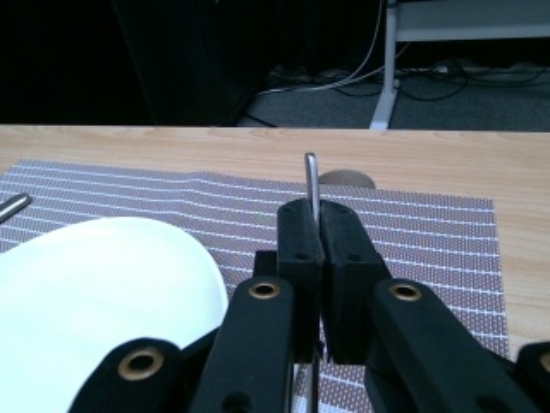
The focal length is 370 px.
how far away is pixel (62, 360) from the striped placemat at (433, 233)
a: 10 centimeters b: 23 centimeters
b

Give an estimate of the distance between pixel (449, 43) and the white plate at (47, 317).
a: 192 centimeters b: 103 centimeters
a

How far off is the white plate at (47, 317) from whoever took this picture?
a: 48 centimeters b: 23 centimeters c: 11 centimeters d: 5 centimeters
b

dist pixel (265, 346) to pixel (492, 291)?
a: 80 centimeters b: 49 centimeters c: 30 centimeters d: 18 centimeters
d

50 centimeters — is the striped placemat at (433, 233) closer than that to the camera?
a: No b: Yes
b

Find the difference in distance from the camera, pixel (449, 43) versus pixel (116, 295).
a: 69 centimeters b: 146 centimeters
b

